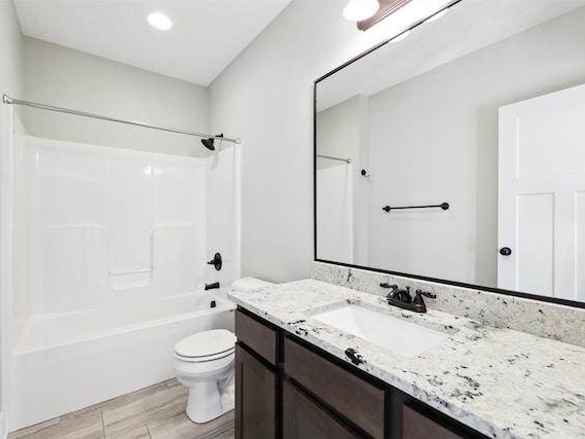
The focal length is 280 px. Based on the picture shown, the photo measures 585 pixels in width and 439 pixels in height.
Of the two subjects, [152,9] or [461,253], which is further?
[152,9]

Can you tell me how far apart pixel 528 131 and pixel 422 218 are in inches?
17.4

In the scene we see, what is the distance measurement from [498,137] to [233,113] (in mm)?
2072

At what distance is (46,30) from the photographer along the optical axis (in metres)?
2.05

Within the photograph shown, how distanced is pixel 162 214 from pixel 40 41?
167 centimetres

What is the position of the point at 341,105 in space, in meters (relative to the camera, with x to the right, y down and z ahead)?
(0.26, -0.61, 1.52)

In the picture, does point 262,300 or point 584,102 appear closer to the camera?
point 584,102

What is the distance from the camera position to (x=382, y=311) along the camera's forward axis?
3.66 ft

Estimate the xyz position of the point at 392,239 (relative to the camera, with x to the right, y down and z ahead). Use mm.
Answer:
(452, 89, 1301)

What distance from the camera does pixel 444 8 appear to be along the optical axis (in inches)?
43.7

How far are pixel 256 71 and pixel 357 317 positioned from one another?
1934mm

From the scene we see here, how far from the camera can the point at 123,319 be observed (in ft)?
8.28

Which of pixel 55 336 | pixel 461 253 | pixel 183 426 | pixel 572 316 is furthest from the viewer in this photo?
pixel 55 336

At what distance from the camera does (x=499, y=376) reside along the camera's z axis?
2.08ft

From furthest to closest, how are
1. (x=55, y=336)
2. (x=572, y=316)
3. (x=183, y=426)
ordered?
1. (x=55, y=336)
2. (x=183, y=426)
3. (x=572, y=316)

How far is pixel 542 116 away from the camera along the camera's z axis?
877 millimetres

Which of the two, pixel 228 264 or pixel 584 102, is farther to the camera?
pixel 228 264

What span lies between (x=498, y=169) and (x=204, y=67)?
2571 millimetres

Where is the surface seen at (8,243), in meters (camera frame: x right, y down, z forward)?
(-1.60, 0.13, 1.52)

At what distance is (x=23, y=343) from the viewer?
5.62ft

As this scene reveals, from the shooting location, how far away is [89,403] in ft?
5.80

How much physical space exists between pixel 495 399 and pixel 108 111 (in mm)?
3112

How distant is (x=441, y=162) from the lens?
1127 mm
